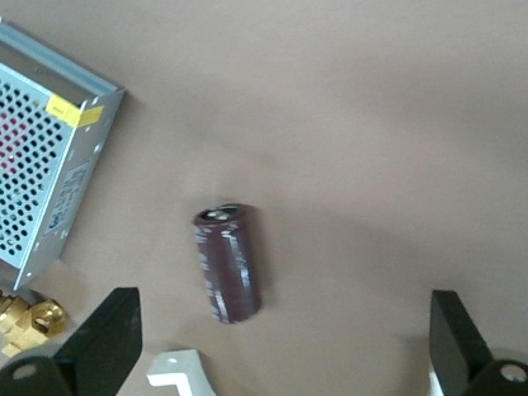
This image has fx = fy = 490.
Would it be wrong to deny that the white curved strip at (199, 383) is to the right of the brass valve at (14, 316), from the camera's perspective?
[A] yes [B] no
A
With the origin at the brass valve at (14, 316) and x increasing to the right in the image, is the white curved strip at (199, 383)'s x coordinate positive or negative?
[A] negative [B] positive
B
Sorting the white curved strip at (199, 383) and the brass valve at (14, 316) by pixel row counted from the top, largest first, which ends up first in the list: the white curved strip at (199, 383) or the brass valve at (14, 316)?
[A] the white curved strip [B] the brass valve
A
